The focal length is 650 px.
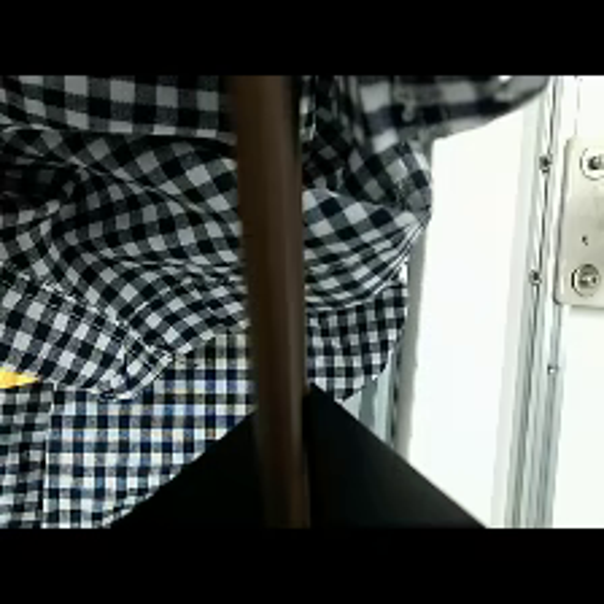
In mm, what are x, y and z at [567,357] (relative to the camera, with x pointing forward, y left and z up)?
(406, -179, -28)

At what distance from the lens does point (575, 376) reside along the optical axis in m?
0.411

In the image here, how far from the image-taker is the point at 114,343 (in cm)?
31.0

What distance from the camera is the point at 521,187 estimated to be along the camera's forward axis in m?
0.393

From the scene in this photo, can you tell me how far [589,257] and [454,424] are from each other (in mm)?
129

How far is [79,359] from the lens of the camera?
304mm

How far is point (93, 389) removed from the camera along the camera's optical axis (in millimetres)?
309

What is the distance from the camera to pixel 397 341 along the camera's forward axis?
33.8cm

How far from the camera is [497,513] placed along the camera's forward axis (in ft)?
1.314

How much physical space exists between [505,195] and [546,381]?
116 mm

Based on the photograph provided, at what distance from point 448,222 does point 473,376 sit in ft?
0.306

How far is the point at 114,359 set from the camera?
311mm

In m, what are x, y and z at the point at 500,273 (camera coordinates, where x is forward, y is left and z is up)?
(0.392, -0.132, 0.023)

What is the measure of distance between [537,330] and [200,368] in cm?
20.8

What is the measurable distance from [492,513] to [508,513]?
1.1 cm

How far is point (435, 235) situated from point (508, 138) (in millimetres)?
76

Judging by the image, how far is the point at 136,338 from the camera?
12.35 inches

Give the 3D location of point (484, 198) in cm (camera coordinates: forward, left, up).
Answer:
(38.5, -12.0, 6.8)
